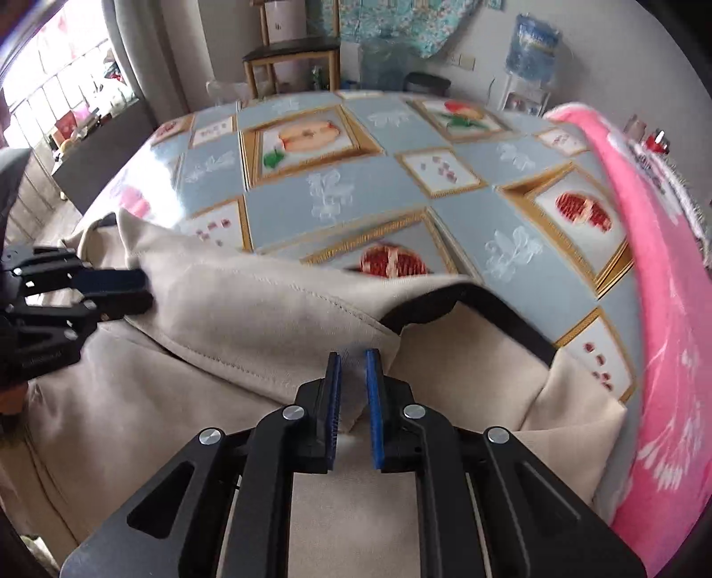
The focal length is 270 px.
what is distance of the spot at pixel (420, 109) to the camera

291 mm

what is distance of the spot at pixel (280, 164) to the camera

235 mm

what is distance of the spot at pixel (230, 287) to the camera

132 mm

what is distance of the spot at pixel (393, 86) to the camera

1207 mm

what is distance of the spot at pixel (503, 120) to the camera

291 mm

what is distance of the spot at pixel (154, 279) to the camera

150 mm

